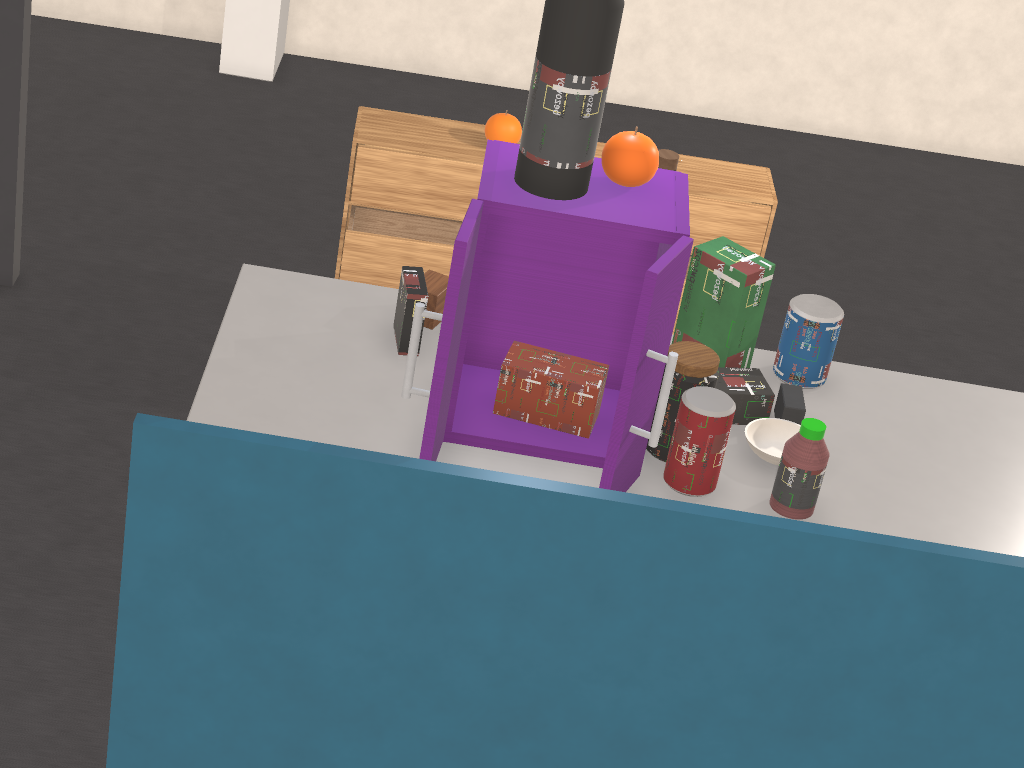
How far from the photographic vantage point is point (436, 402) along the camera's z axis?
237.9cm

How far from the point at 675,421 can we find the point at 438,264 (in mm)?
1413

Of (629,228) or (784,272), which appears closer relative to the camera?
(629,228)

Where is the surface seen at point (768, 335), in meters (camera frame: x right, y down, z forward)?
(0.602, -0.114, 4.881)

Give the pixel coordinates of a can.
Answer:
(808,341)

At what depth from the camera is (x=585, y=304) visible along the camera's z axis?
103.29 inches

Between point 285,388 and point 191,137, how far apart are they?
9.324ft

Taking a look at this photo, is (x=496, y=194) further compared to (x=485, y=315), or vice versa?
(x=485, y=315)

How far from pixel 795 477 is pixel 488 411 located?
38.9cm

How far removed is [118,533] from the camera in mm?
3809

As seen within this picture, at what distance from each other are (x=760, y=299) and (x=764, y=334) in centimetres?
219.4

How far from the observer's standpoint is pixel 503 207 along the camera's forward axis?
7.800 feet

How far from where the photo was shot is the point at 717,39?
230.20 inches

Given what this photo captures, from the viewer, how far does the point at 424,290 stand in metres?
2.67

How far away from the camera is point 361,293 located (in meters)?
2.83

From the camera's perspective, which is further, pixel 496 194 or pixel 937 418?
pixel 937 418

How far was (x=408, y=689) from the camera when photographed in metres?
2.27

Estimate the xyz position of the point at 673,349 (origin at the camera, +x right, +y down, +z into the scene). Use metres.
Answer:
(0.197, -0.042, 2.537)
